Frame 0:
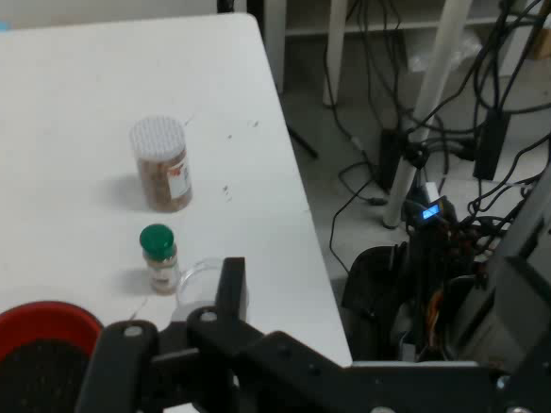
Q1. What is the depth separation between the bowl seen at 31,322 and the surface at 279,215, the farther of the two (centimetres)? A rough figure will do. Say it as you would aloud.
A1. fifteen centimetres

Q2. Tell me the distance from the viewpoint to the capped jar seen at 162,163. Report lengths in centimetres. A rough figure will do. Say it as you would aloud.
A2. sixty-eight centimetres

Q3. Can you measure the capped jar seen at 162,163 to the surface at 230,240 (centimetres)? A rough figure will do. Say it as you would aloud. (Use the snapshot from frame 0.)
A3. thirteen centimetres

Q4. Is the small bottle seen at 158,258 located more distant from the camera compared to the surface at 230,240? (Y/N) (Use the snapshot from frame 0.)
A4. N

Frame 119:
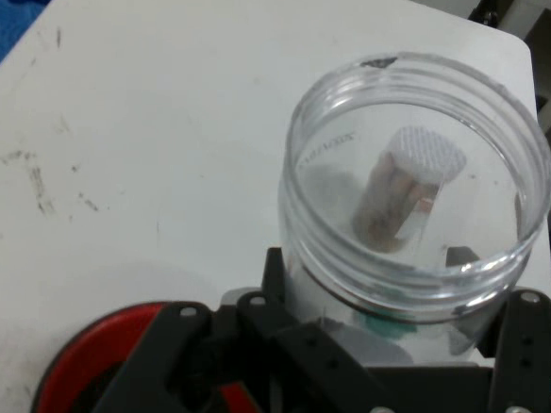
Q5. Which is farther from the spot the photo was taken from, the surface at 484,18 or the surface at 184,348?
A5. the surface at 484,18

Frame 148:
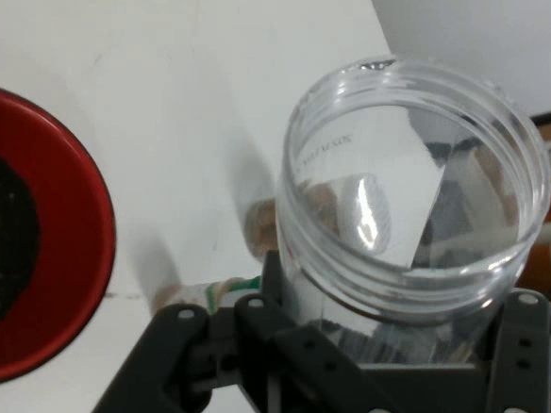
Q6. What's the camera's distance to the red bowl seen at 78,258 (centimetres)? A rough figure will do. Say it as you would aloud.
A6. thirty-five centimetres

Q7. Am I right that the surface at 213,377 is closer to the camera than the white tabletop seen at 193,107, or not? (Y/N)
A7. Y

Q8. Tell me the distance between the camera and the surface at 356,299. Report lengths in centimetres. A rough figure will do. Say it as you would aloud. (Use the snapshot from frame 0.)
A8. one hundred sixteen centimetres

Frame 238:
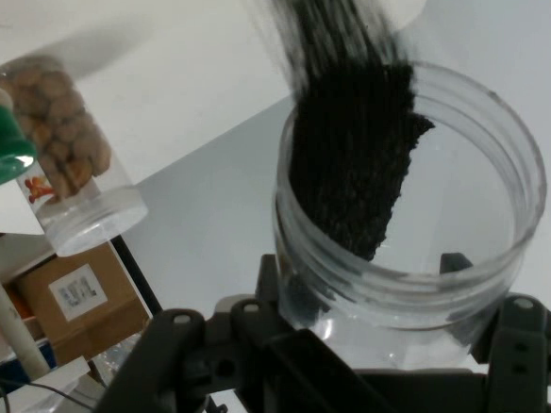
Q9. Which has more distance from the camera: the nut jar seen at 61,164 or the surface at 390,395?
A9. the nut jar seen at 61,164

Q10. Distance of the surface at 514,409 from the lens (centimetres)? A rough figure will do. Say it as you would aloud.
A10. ten centimetres

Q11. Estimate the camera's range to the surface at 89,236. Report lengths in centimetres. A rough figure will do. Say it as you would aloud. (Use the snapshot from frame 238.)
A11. thirty-seven centimetres

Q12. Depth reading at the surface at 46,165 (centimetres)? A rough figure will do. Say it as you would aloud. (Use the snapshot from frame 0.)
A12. eighty centimetres

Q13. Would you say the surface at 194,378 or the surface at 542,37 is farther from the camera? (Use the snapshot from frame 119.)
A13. the surface at 542,37

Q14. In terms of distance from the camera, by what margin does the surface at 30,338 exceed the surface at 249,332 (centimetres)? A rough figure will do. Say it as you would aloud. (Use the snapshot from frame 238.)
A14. ninety-six centimetres

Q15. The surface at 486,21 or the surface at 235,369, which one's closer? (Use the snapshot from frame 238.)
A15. the surface at 235,369

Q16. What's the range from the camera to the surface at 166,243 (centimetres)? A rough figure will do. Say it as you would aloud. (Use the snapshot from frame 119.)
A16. fifty-one centimetres

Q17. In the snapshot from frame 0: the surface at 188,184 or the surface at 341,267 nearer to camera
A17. the surface at 188,184

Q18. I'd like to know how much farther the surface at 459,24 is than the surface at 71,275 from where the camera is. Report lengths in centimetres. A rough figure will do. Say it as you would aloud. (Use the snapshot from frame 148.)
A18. sixty-seven centimetres

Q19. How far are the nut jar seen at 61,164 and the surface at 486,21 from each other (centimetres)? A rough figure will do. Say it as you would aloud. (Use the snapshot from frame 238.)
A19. seventy-five centimetres

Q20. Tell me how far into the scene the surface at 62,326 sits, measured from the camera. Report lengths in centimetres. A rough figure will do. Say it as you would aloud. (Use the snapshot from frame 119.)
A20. forty-five centimetres

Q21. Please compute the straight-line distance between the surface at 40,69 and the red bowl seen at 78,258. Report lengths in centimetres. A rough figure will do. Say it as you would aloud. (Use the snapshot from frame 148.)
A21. fourteen centimetres

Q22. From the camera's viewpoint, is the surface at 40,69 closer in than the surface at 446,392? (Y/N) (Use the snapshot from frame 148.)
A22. N

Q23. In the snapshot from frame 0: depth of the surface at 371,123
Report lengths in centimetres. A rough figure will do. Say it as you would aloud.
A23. one hundred sixty-five centimetres

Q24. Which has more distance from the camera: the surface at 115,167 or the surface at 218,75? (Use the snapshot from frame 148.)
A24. the surface at 218,75

